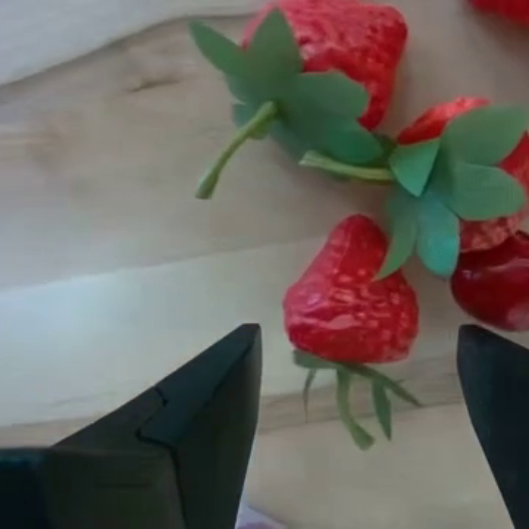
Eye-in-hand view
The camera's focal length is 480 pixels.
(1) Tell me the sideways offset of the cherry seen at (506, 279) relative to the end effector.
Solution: Right: 1.1 inches
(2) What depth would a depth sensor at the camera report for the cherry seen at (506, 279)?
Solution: 4.2 inches
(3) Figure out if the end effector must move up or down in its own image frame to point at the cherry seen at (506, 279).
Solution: Up
